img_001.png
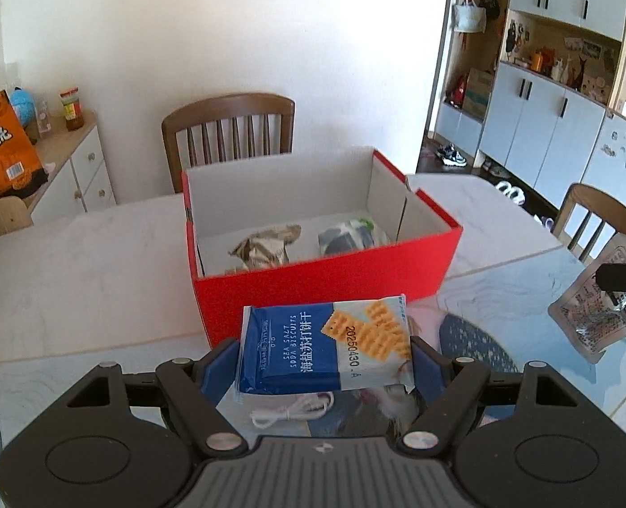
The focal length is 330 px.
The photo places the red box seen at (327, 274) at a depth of two hundred ninety-five millimetres.
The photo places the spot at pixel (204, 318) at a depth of two hundred eighty-three millimetres.
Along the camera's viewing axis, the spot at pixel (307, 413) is two hundred seventy-eight millimetres out.
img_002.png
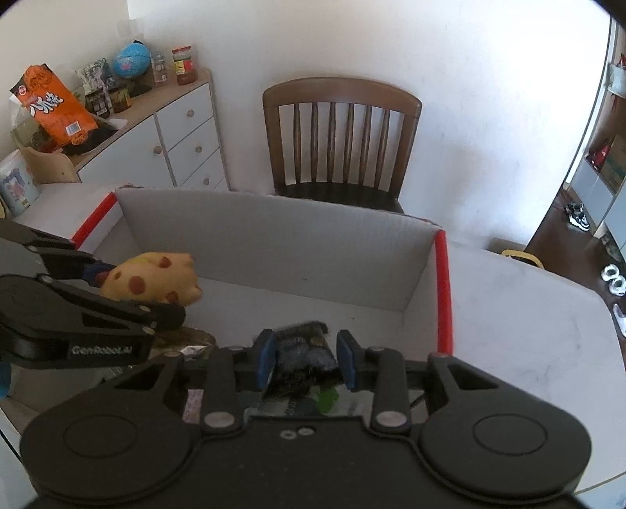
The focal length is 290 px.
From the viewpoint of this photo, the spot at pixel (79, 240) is one hundred eighty-three millimetres away.
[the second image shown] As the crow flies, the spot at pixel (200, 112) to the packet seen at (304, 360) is nine hundred forty-eight millimetres.
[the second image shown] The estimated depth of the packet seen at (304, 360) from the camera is one hundred twenty-one millimetres.
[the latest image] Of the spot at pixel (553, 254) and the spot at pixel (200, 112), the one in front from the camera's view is the spot at pixel (200, 112).
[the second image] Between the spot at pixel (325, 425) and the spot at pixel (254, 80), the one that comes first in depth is the spot at pixel (325, 425).
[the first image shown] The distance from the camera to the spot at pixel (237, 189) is four hundred thirty-seven millimetres.
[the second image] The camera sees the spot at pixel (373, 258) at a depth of two hundred eleven millimetres.
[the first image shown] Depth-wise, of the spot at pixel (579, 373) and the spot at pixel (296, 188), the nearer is the spot at pixel (579, 373).
